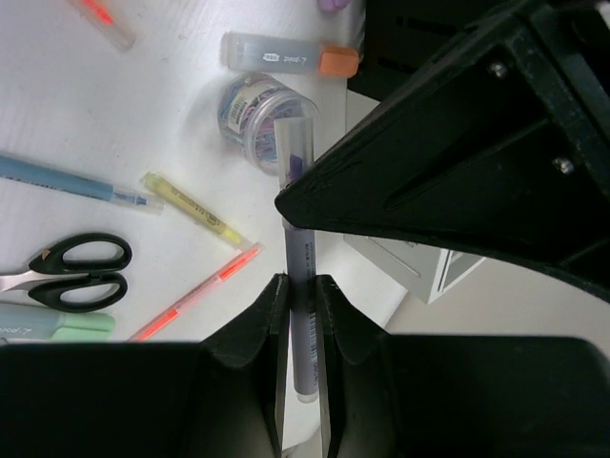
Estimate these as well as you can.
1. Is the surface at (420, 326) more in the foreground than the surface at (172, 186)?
No.
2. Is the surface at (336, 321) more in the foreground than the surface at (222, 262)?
Yes.
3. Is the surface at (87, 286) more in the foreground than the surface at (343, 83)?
Yes.
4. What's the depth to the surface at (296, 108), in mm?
Approximately 251 mm.
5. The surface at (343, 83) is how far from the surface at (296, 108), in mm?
Approximately 101 mm.
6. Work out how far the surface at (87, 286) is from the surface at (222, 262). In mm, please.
Around 116 mm, point to point.
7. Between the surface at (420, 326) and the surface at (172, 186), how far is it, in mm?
Approximately 531 mm.
